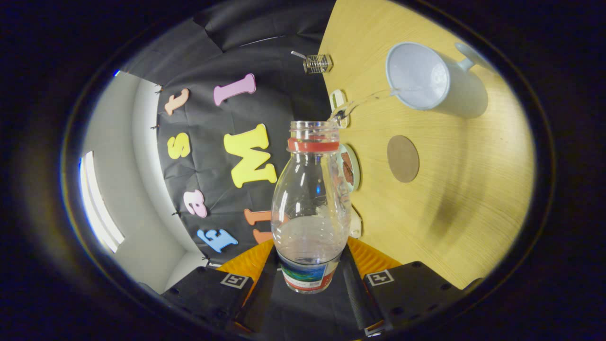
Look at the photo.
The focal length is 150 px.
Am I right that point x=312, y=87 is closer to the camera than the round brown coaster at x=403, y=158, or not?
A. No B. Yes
A
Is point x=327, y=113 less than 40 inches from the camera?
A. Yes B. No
A
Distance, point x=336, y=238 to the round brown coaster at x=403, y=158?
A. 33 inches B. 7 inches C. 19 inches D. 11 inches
D
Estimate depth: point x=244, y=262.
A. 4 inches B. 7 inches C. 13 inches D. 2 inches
A
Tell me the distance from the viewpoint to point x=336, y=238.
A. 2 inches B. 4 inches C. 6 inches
B
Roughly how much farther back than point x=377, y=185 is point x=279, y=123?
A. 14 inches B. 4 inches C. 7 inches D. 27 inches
A
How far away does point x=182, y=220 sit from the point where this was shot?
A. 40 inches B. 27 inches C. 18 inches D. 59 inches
A
